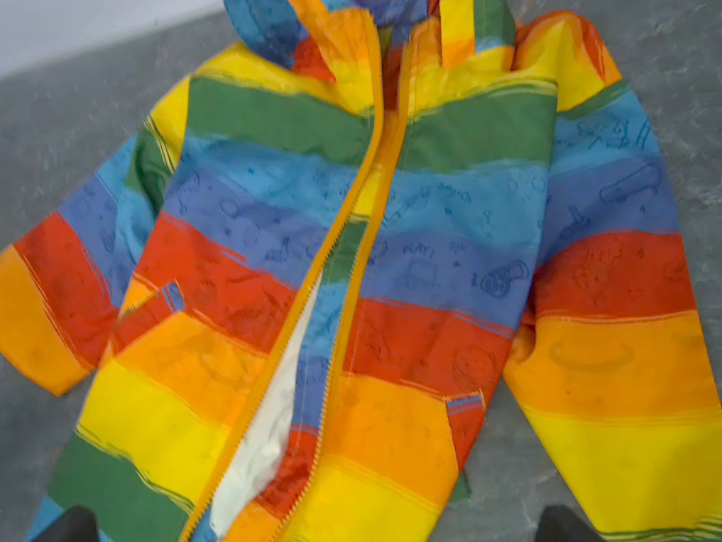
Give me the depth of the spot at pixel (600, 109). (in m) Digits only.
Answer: 0.376
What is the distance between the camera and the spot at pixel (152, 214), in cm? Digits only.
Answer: 41.4
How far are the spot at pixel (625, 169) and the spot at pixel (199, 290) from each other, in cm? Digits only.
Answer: 32.6
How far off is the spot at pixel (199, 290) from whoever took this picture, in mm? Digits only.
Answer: 383
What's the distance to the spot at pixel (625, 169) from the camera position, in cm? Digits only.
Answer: 34.6
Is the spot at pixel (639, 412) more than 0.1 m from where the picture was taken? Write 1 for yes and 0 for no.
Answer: 1
